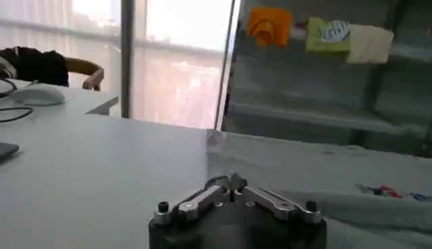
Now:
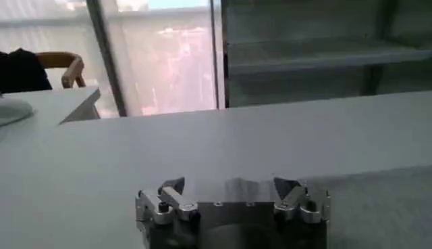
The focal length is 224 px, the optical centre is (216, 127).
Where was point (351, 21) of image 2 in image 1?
[342, 90]
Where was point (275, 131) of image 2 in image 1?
[251, 153]
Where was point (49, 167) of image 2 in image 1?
[75, 140]
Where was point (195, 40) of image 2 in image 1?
[205, 78]
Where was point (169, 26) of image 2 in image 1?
[185, 61]
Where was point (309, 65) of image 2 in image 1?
[298, 118]
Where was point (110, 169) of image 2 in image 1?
[121, 151]
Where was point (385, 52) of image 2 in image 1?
[365, 121]
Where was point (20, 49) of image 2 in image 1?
[53, 51]
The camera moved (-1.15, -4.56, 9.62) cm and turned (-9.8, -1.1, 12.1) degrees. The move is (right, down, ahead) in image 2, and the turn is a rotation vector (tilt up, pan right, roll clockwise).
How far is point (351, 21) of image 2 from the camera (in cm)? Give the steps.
Same point in image 1: (342, 90)
Lens distortion: small
Without the rotation = (342, 90) rotated by (9.8, 1.1, -12.1) degrees = (339, 20)
Shift in x = 339 - 351 = -12 px
Pixels from centre = 339 - 216 = 123 px
Depth = (focal length * move right - pixels from centre * move ahead) / shift = (224 * (-1.15) - 123 * 9.62) / (-12) = (-257.6 - 1183.26) / (-12) = -1440.86 / (-12) = 120.1 cm
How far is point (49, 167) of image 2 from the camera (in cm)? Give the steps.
Same point in image 1: (75, 140)
Lens distortion: small
Without the rotation = (75, 140) rotated by (9.8, 1.1, -12.1) degrees = (84, 130)
Shift in y = 130 - 167 = -37 px
Pixels from centre = 130 - 127 = 3 px
Depth = (focal length * move down - pixels from centre * move ahead) / shift = (224 * (-4.56) - 3 * 9.62) / (-37) = (-1021.44 - 28.86) / (-37) = -1050.3 / (-37) = 28.4 cm
